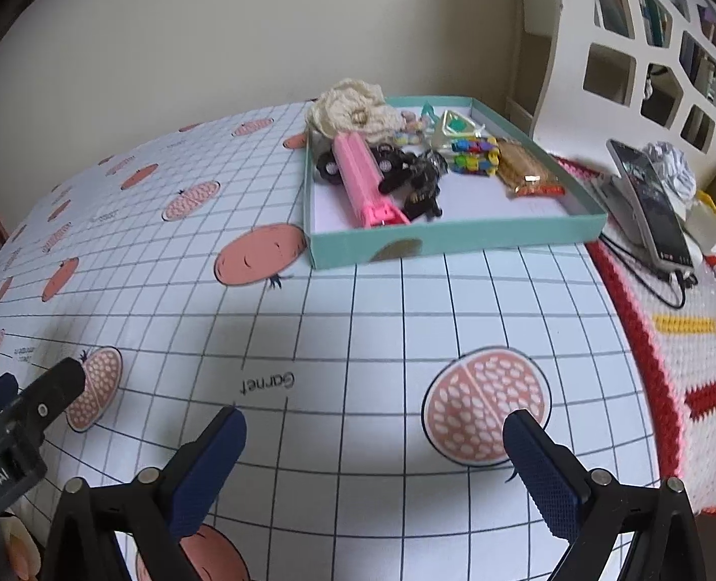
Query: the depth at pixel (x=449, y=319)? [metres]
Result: about 0.17 metres
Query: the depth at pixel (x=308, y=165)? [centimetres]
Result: about 25 centimetres
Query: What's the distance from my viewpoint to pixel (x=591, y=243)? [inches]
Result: about 8 inches
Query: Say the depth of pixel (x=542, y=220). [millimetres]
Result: about 179 millimetres
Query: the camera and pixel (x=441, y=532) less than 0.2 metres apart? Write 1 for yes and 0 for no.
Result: 1
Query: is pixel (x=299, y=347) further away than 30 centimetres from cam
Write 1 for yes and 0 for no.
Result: 0
